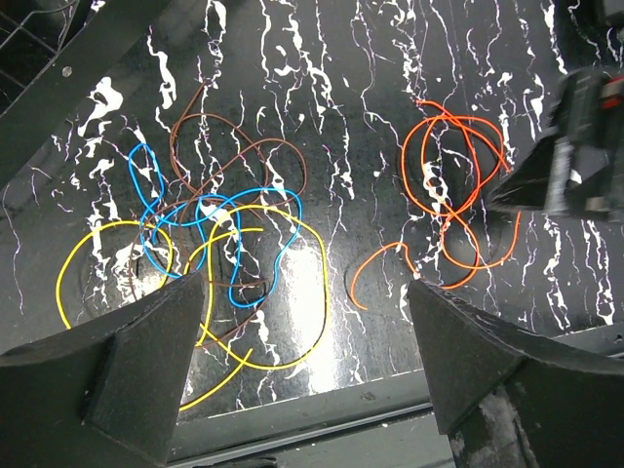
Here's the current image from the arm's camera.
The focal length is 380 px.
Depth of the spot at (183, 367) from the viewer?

12.5 centimeters

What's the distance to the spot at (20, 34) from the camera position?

31.5 centimeters

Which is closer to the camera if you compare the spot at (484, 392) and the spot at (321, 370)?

the spot at (484, 392)

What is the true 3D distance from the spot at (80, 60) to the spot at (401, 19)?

30.3 centimeters

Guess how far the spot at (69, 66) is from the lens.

26.1 centimeters

